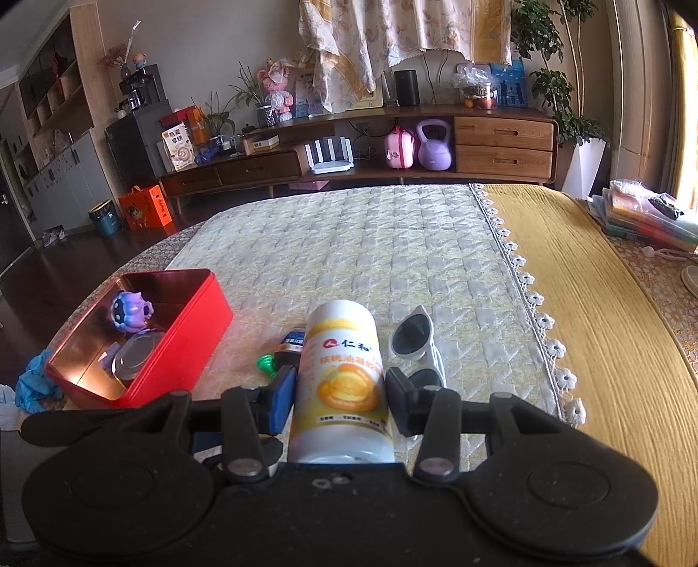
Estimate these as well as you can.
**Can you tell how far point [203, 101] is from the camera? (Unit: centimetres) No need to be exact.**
Maybe 186 cm.

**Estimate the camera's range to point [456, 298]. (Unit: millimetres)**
I'd say 322 mm.

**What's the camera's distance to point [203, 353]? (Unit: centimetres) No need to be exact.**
About 30 cm.

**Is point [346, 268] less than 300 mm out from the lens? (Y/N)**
N

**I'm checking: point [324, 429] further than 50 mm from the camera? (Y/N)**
Y

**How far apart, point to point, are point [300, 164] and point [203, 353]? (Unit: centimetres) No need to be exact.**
Around 161 cm.

